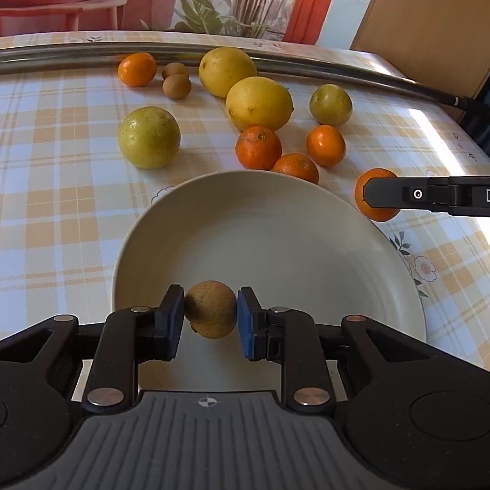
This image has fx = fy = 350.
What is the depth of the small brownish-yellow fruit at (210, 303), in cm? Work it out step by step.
Real size ~ 2.5 cm
Edge pixels: (210, 280), (210, 339)
Apparent size = 339 - 280 = 59 px
Distance = focal length * real size / apparent size = 350 * 2.5 / 59 = 14.8 cm
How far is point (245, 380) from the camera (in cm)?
17.6
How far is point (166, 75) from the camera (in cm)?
34.7
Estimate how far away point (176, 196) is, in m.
0.220
